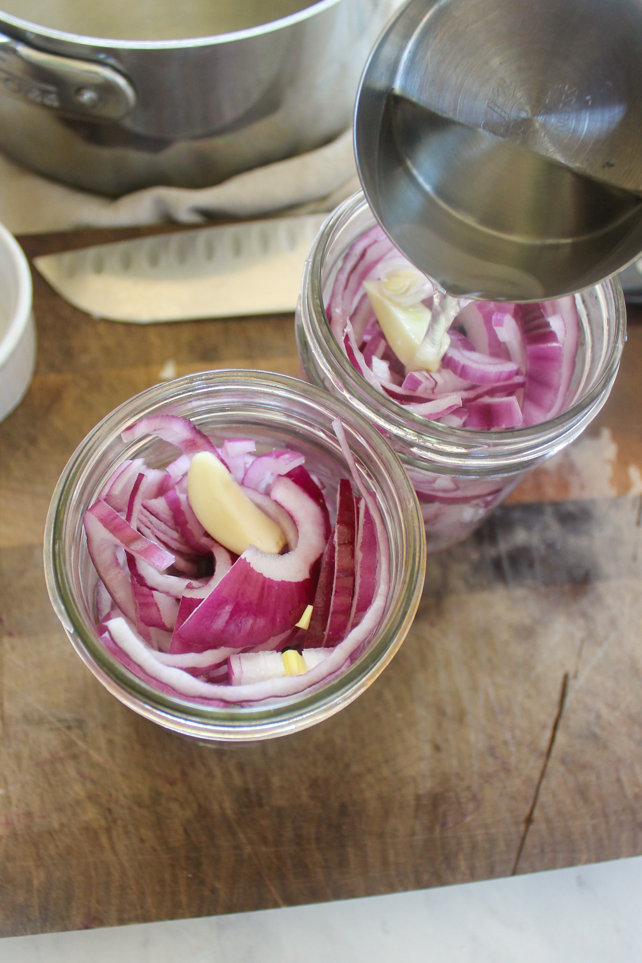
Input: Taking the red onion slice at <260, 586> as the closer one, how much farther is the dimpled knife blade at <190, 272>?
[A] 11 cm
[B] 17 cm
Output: [A]
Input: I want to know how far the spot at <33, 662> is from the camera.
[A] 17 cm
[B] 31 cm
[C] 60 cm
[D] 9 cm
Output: [B]
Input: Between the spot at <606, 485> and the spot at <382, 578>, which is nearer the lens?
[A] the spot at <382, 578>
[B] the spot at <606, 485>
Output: [A]
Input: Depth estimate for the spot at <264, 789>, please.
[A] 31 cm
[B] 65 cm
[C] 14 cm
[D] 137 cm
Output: [A]
